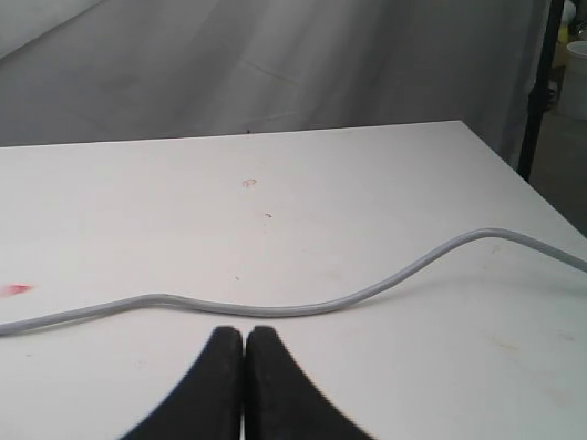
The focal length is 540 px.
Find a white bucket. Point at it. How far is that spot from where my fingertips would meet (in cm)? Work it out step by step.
Where the fingertips would meet: at (243, 396), depth: about 12.0 cm
White bucket: at (575, 102), depth: about 262.8 cm
Ahead = object depth - fingertip depth = 262.8 - 12.0 = 250.8 cm
Right of the fingertips: about 161.6 cm
Down from the fingertips: about -70.3 cm
Straight-line distance = sqrt(ahead^2 + right^2 + down^2) = sqrt(250.8^2 + 161.6^2 + (-70.3)^2) = 306.5 cm
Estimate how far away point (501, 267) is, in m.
0.441
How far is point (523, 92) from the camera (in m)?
0.977
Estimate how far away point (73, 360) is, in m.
0.373
